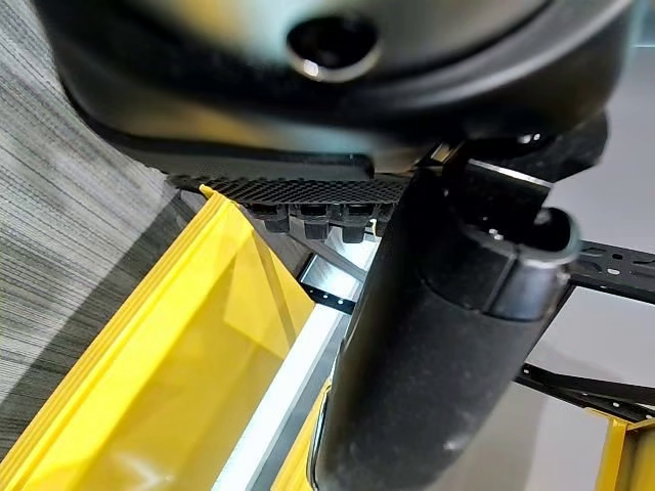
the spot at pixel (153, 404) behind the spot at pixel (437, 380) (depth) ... 498 millimeters
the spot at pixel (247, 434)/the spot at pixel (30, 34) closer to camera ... the spot at pixel (30, 34)
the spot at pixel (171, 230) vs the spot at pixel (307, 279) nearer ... the spot at pixel (171, 230)
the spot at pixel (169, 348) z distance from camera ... 557 millimeters
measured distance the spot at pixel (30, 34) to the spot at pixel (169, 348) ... 530 millimeters
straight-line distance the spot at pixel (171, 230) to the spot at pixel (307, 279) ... 349 millimeters
